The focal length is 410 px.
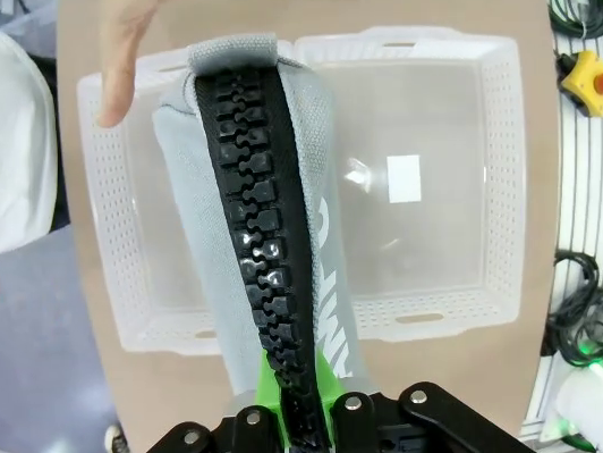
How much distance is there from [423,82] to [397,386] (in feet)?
1.201

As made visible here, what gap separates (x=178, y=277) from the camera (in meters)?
0.462

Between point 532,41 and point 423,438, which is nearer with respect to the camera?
point 423,438

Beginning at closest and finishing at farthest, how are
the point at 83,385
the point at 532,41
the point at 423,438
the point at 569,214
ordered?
the point at 423,438 < the point at 532,41 < the point at 569,214 < the point at 83,385

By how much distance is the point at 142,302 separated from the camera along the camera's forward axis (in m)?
0.448

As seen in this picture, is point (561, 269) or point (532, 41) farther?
point (561, 269)

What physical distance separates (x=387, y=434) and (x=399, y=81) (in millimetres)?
385

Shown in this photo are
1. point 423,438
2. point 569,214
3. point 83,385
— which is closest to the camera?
point 423,438

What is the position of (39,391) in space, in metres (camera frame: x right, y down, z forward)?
(-1.232, 0.763, 1.549)

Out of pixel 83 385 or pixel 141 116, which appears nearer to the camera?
pixel 141 116

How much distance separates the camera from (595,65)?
18.14 inches

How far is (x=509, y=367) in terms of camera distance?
48.4 centimetres

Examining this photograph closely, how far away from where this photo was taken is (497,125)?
15.43 inches

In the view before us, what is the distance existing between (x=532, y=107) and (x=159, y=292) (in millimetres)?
490

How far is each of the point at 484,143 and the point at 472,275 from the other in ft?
0.501

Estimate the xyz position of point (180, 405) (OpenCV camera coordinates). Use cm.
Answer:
(-16.3, 24.2, 50.5)

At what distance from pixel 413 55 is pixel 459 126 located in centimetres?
9.3

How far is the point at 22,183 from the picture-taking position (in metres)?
0.448

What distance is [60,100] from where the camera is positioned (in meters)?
0.420

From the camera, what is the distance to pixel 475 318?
0.396 meters

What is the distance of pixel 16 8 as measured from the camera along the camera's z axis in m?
1.154

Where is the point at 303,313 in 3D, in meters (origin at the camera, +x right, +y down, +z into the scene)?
(0.001, 0.024, 0.111)

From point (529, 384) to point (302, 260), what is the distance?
0.541m
